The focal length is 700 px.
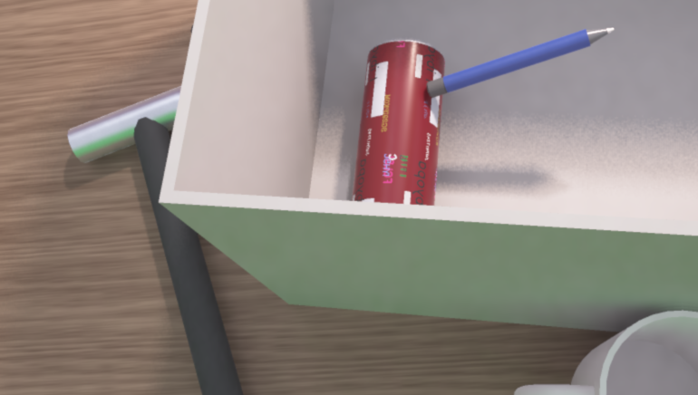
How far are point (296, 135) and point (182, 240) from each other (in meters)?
0.106

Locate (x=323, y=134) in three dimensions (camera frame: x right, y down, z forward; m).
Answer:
(-0.018, -0.045, 0.504)

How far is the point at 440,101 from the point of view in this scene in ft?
1.517

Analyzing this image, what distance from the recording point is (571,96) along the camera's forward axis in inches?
19.15

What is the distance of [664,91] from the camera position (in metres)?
0.478

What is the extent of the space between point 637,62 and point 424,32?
15.0cm

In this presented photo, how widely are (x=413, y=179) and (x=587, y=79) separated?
156mm

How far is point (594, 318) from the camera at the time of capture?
0.400 meters

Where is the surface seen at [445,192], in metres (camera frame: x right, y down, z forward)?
(0.065, -0.003, 0.477)

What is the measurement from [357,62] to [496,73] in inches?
4.84

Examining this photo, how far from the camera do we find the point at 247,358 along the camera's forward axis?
18.25 inches

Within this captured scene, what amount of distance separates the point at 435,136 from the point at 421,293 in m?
0.116

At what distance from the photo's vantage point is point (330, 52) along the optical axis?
52.5 centimetres

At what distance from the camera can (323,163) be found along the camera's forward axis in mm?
497

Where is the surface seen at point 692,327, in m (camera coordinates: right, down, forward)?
(0.177, 0.067, 0.362)

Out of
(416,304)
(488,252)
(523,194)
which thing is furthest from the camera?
(523,194)

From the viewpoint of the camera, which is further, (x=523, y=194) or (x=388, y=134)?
(x=523, y=194)

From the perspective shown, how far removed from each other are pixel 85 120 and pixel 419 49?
263 mm

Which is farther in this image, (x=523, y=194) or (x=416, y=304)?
(x=523, y=194)

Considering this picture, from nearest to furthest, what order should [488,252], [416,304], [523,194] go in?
1. [488,252]
2. [416,304]
3. [523,194]

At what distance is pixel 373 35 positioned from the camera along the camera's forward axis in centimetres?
52.4

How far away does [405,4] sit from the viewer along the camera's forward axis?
0.529 meters
